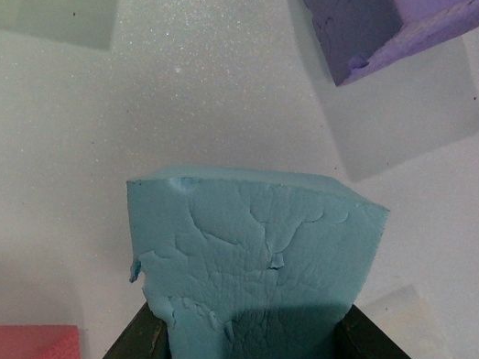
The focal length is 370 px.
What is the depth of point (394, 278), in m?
0.14
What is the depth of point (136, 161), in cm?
14.2
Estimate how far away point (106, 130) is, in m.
0.14
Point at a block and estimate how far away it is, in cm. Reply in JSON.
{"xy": [251, 257], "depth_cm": 7.5}
